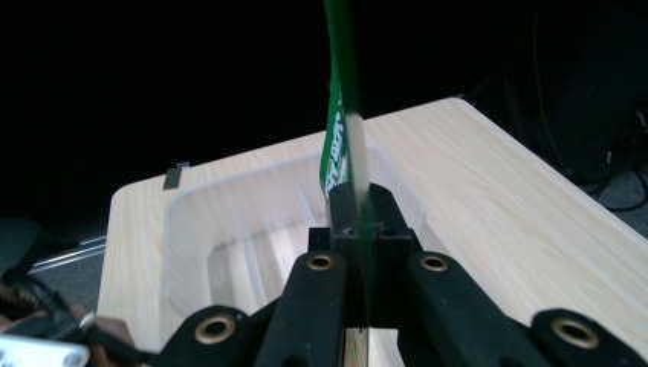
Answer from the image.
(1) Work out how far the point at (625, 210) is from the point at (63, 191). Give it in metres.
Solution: 1.957m
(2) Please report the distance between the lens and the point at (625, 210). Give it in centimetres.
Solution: 127.3cm
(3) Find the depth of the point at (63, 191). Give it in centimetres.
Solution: 96.9cm
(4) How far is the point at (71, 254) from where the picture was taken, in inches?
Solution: 46.8in
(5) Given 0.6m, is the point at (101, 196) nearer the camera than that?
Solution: no
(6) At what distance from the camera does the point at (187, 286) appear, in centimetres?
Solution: 31.7cm
